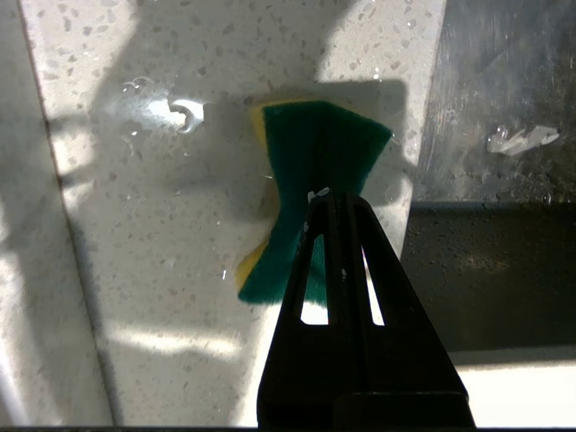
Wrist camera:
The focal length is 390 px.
Prompt: Between the spot at (92, 321) and the spot at (548, 199), which is at greater depth?
Response: spot at (548, 199)

Prompt: need distance the spot at (92, 321) to the spot at (289, 19)
(Unit: centimetres) Round it. Just the number.
Response: 18

Prompt: How far does the camera sit from the spot at (186, 327)? (Unit: centimetres) Round it. Just the number.
Response: 22

Prompt: Does the spot at (252, 308) sit beyond the 50 centimetres mark from the camera?
Response: nope

Prompt: If you measured from the camera, would the spot at (289, 19) or the spot at (89, 335) be closer?
Response: spot at (289, 19)

Prompt: What is the depth value of the spot at (288, 206)? (Unit: centimetres) Round it. Just the number.
Response: 16

Prompt: How distant is the spot at (89, 335) from the spot at (252, 308)? (Unit: centimetres) Round it. Just the number.
Response: 9

